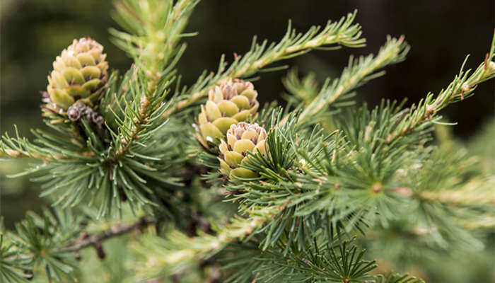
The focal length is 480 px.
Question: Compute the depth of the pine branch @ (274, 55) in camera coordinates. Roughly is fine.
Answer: 19 cm

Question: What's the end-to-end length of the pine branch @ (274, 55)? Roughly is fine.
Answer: 8 cm

